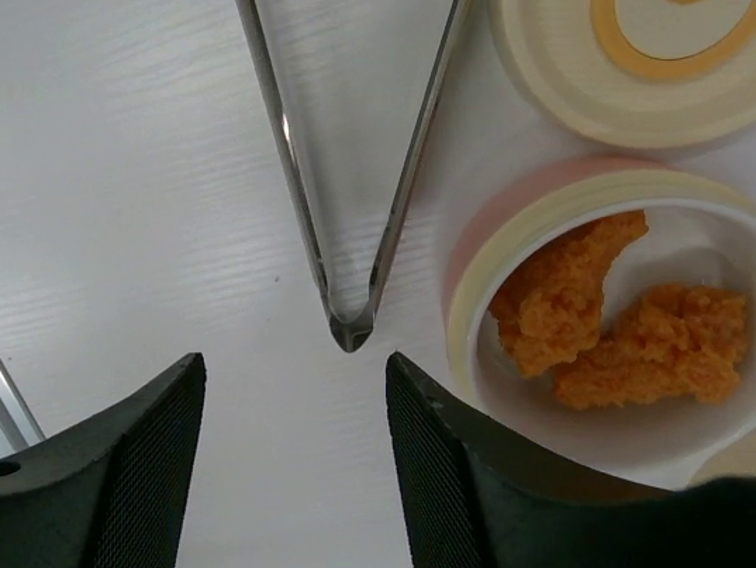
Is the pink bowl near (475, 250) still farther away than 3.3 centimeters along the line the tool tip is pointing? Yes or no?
yes
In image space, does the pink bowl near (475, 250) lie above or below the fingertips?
above
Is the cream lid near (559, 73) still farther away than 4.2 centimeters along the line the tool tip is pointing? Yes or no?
yes
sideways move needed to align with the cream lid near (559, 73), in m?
right 0.092 meters
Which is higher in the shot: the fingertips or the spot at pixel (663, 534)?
the fingertips
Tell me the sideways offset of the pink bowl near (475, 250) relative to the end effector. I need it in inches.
right 2.5 inches
